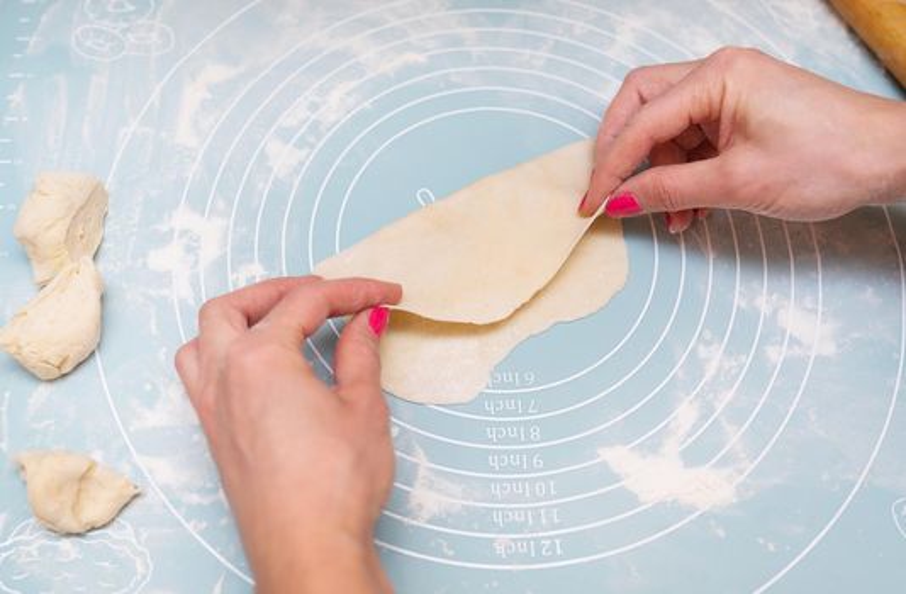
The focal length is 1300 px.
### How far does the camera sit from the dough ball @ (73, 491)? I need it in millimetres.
Looks like 582 millimetres.

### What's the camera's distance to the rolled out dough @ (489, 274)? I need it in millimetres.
It's roughly 641 millimetres from the lens.

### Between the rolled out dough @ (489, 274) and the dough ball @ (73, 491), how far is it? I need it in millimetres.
Around 220 millimetres.

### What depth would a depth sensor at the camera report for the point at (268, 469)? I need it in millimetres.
500 millimetres or so.

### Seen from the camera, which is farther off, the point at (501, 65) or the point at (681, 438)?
That's the point at (501, 65).

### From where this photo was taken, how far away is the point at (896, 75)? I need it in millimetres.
Its depth is about 718 millimetres.

